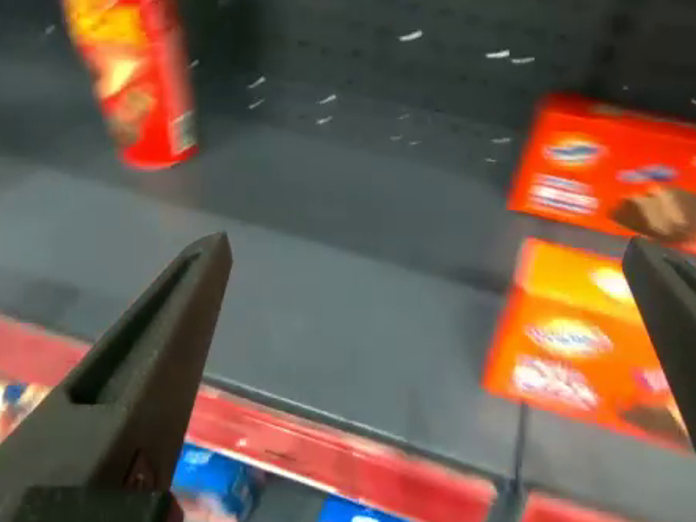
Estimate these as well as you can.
Q1. How much distance separates the camera from the surface at <549, 123>?
A1. 407 mm.

Q2. How far back from the lens is the surface at <38, 132>?
A2. 528 mm.

Q3. Depth to the surface at <188, 384>, please.
A3. 100 mm.

Q4. how far is it the surface at <69, 149> to the surface at <88, 406>
A4. 506 mm.

Q5. Estimate depth: the surface at <88, 406>.
A5. 78 mm.

